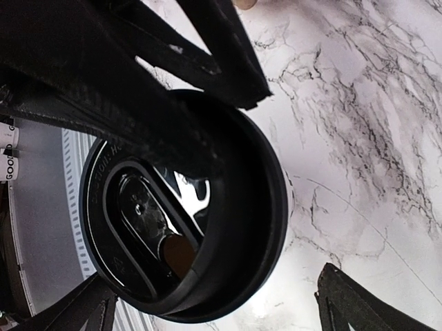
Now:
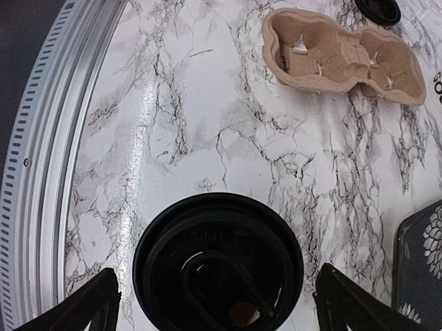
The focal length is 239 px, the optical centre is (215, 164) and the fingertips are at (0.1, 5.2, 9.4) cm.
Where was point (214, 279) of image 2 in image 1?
[134, 199]
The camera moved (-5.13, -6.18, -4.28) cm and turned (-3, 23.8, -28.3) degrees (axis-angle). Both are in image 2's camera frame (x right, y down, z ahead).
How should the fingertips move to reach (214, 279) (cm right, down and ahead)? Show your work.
Match in image 1: (134, 199)
Lens distortion: significant, but it mostly cancels in the depth
Corrected for the turn = (134, 199) rotated by (3, -23.8, 28.3) degrees = (-6, 111)
Shift in x = -6 - 214 = -220 px
Pixels from centre = -6 - 215 = -221 px
Depth = (focal length · move right - pixels from centre · move ahead) / shift = (239 · (-5.13) - (-221) · (-4.28)) / (-220) = (-1226.07 - 945.88) / (-220) = -2171.95 / (-220) = 9.9 cm
Right of the camera ≈ 0.0 cm
Down from the camera ≈ 5.2 cm
Offset = (right, down, depth) - fingertips = (0.0, 5.2, 9.9) - (0.1, 5.2, 9.4) = (-0.1, 0.0, 0.5) cm
Between the fingers? yes
